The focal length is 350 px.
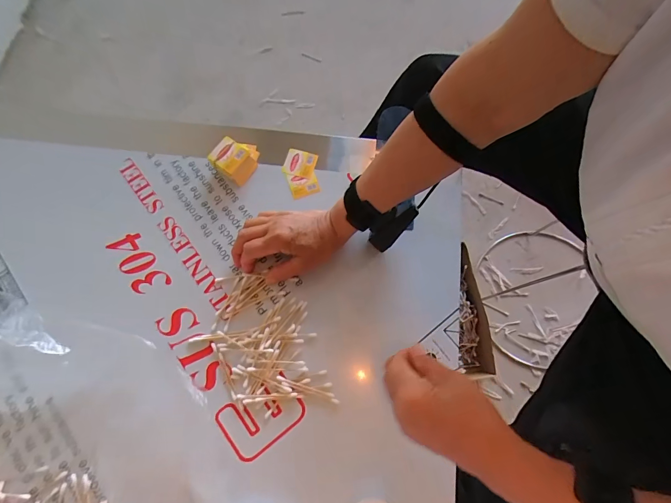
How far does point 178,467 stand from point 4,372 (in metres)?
0.242

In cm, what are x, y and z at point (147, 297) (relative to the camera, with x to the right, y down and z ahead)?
(-24.0, 5.9, 44.6)

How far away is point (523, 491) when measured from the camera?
0.253 m

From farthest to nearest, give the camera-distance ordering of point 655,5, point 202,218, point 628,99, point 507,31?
1. point 202,218
2. point 507,31
3. point 628,99
4. point 655,5

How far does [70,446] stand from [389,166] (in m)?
0.470

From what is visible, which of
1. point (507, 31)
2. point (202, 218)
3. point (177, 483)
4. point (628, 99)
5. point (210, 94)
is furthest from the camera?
point (210, 94)

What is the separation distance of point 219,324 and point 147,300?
101 millimetres

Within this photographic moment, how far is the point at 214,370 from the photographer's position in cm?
42.2

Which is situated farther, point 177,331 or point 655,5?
point 177,331

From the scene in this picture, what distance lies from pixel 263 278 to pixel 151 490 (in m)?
0.258

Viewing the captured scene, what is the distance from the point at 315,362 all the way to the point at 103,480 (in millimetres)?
263

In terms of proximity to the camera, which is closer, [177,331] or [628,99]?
[628,99]

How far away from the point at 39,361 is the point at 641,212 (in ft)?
1.951

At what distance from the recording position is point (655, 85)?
0.636 ft

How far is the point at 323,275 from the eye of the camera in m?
0.453

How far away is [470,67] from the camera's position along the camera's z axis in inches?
10.88

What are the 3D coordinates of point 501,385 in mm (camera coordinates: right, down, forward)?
(397, 320, 831)

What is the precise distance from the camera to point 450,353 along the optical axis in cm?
42.1

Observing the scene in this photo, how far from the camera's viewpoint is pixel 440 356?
422mm

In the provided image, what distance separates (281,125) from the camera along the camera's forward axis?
3.292ft

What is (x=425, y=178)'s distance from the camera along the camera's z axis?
13.78 inches

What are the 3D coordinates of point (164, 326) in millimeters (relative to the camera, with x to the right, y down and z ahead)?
(-213, 94, 437)

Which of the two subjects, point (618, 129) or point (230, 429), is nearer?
point (618, 129)
